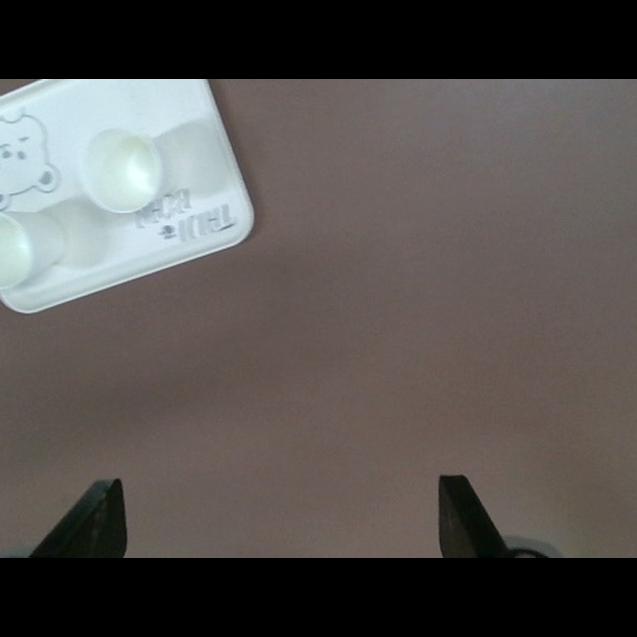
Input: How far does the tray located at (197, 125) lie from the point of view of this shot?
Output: 53.0 cm
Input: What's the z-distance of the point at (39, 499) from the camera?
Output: 68.3 cm
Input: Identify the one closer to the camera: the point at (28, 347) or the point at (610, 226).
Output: the point at (610, 226)
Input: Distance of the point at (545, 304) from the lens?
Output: 55.4 cm
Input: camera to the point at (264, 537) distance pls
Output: 66.7 cm
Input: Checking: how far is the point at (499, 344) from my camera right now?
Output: 57.1 cm
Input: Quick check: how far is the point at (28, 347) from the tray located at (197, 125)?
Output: 33.0 cm
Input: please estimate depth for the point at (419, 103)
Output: 50.8 cm
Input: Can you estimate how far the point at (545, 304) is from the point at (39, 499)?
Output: 65.1 cm
